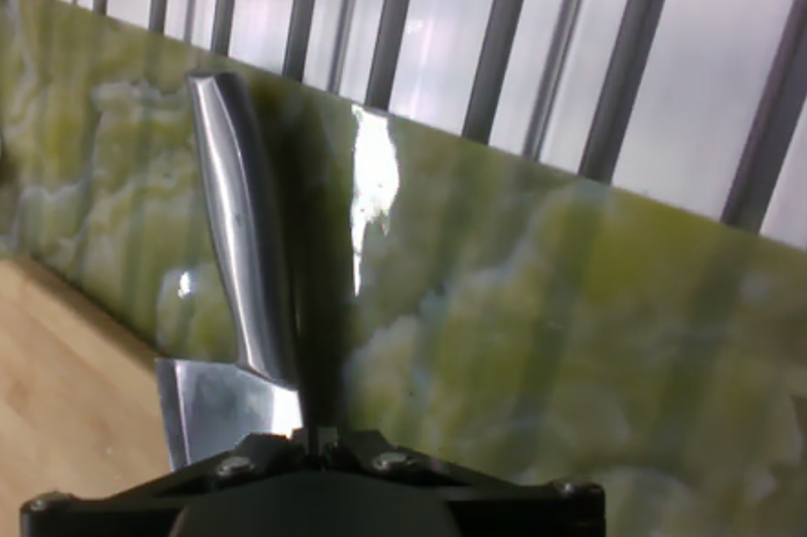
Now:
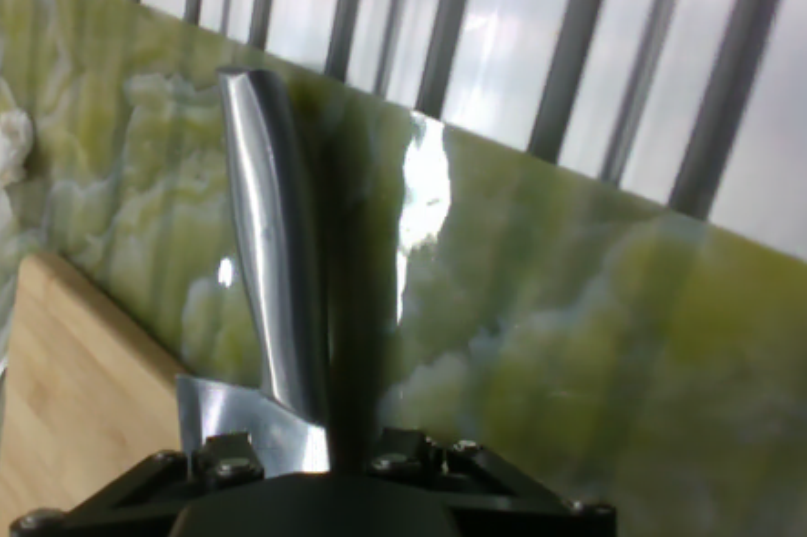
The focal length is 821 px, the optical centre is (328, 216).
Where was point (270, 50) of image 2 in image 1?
[232, 55]
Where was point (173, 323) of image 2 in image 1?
[148, 312]
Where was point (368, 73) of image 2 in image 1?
[323, 73]
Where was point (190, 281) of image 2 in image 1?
[162, 272]
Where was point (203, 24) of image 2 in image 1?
[167, 33]
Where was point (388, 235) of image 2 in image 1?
[344, 216]
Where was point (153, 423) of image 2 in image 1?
[135, 408]
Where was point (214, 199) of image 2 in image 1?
[183, 195]
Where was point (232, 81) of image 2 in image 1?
[200, 83]
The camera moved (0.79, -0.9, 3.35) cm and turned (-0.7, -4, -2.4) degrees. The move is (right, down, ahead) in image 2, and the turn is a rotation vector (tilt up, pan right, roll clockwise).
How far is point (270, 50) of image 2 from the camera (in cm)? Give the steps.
In image 1: (232, 55)
Lens distortion: small
Corrected for the turn = (232, 55) rotated by (0.7, 4, 2.4) degrees = (297, 43)
Shift in x = 297 − 270 = 27 px
Pixels from centre = 297 − 328 = -31 px
Depth = (focal length × move right − pixels from centre × move ahead) ÷ shift = (821 × 0.79 − (-31) × 3.35) ÷ 27 = (648.59 − (-103.85)) ÷ 27 = 752.44 ÷ 27 = 27.9 cm
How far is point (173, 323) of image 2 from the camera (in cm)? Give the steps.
In image 1: (148, 312)
Lens distortion: small
Corrected for the turn = (148, 312) rotated by (0.7, 4, 2.4) degrees = (204, 294)
Shift in x = 204 − 173 = 31 px
Pixels from centre = 204 − 328 = -124 px
Depth = (focal length × move right − pixels from centre × move ahead) ÷ shift = (821 × 0.79 − (-124) × 3.35) ÷ 31 = (648.59 − (-415.4)) ÷ 31 = 1063.99 ÷ 31 = 34.3 cm
